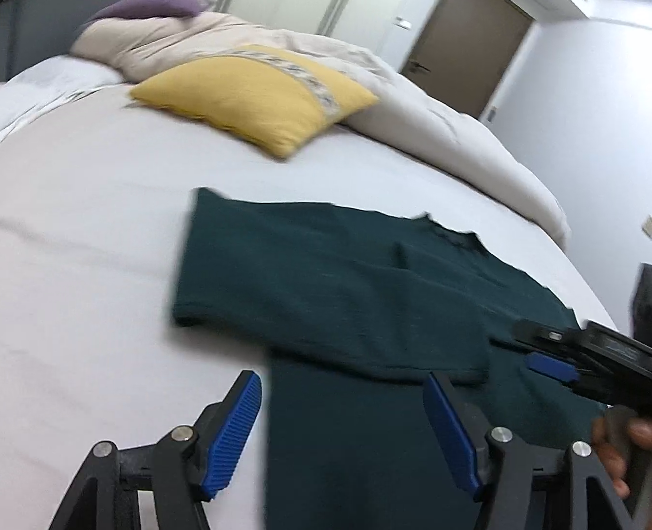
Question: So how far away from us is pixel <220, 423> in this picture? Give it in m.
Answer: About 0.076 m.

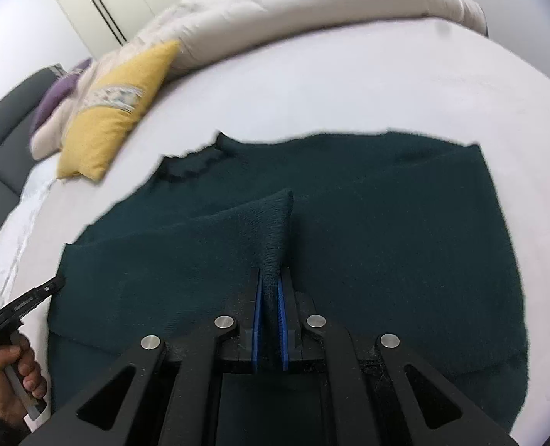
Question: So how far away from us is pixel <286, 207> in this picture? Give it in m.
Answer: About 0.148 m.

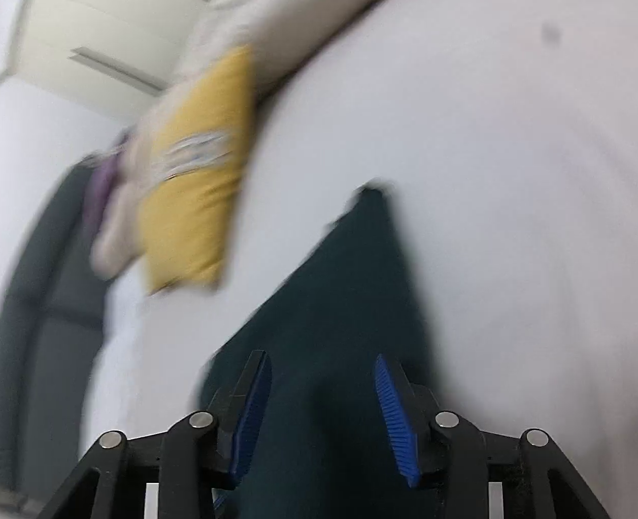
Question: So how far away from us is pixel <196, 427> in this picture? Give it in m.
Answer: About 0.067 m.

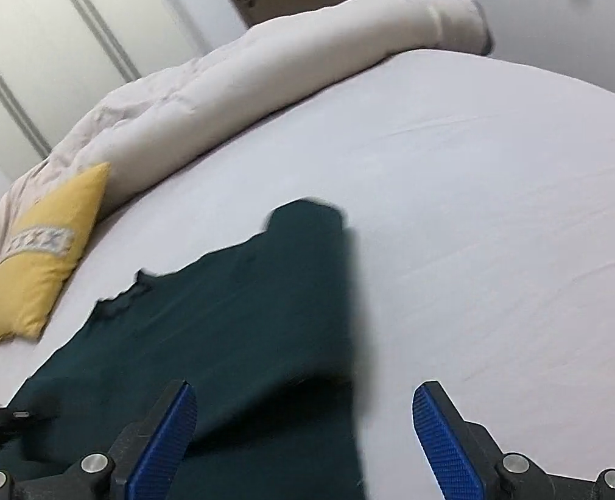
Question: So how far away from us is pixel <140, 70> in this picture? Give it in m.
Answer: About 1.852 m.

